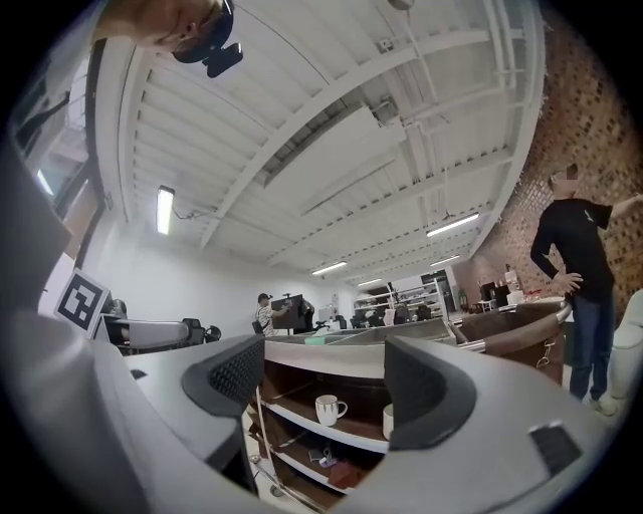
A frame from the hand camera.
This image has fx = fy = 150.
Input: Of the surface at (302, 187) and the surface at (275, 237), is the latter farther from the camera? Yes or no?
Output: yes
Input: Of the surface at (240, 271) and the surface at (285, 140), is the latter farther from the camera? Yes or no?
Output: no
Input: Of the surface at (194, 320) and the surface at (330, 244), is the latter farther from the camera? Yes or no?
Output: yes
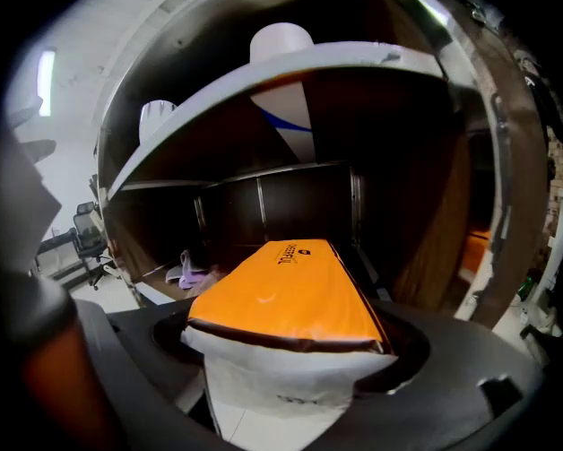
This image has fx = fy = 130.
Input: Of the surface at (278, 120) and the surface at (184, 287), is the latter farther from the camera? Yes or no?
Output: yes
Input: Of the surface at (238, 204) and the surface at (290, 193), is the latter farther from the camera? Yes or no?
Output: no
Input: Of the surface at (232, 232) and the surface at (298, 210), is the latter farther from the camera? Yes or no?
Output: no
